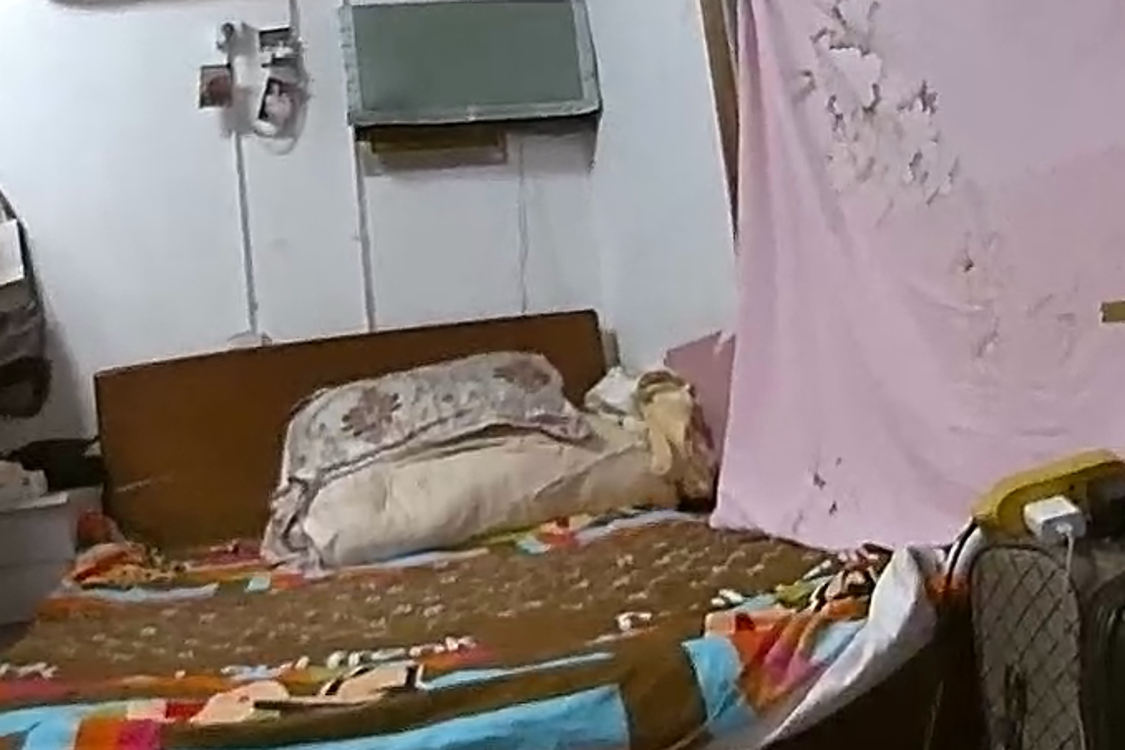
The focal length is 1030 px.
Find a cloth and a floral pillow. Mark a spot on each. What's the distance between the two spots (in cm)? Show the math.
Cloth: pixel (1047, 42), depth ≈ 113.9 cm
Floral pillow: pixel (485, 394), depth ≈ 238.7 cm
Gap in the image plane ≈ 88.5 cm
Depth gap = 238.7 − 113.9 = 124.8 cm
Total distance = √(gap in the image plane² + depth gap²) = √(88.5² + 124.8²) = 153.0 cm
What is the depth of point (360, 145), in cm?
278.8
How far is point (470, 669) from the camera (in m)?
1.125
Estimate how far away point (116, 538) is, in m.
2.359
